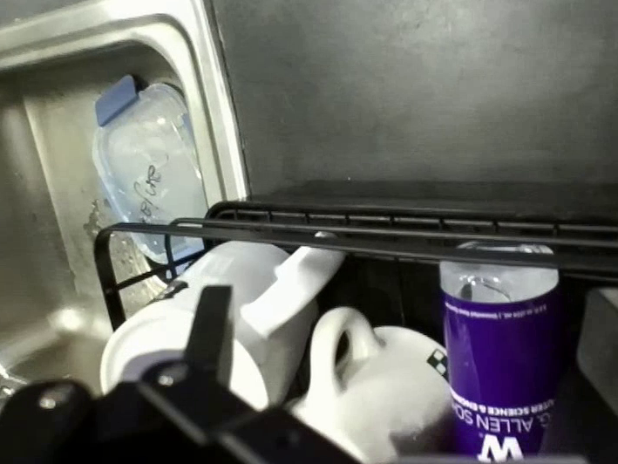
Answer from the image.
Operator: I wonder if the point at <132, 36> is further away from the camera than the purple can @ <502, 337>.
Robot: yes
Operator: Measure how far the point at <132, 36> and the purple can @ <502, 337> are from each other.
Robot: approximately 352 mm
Operator: Depth-wise, which is further back, the point at <25, 162> or the point at <365, 108>?
Robot: the point at <25, 162>
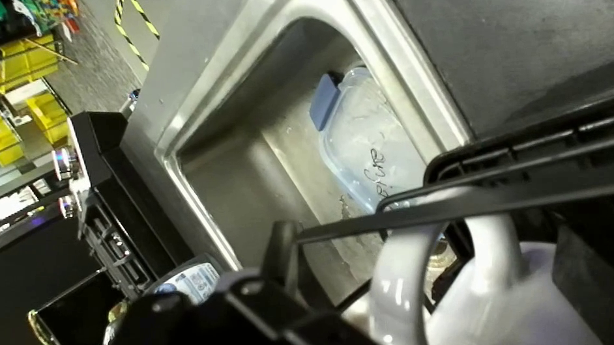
Operator: I wonder if the point at <58, 239> is further away from the camera than the point at <73, 56>.
Robot: no
Operator: Measure how far the point at <58, 239> and the point at <57, 8> are from each other.
Robot: approximately 2033 mm
Operator: Depth-wise, which is further back, the point at <57, 8> or the point at <18, 263>?
Robot: the point at <57, 8>
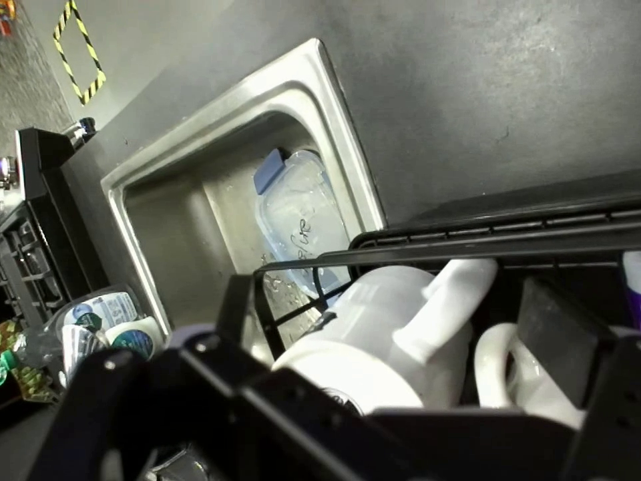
Operator: I wonder if the point at <218, 387> is further away from the camera than the steel sink @ <331, 114>.
Robot: no
Operator: Measure how far the steel sink @ <331, 114> and the point at <228, 312> are from each other.
Robot: approximately 271 mm
Operator: Depth-wise, which is further back, the point at <296, 35> or the point at <561, 365>?
Robot: the point at <296, 35>
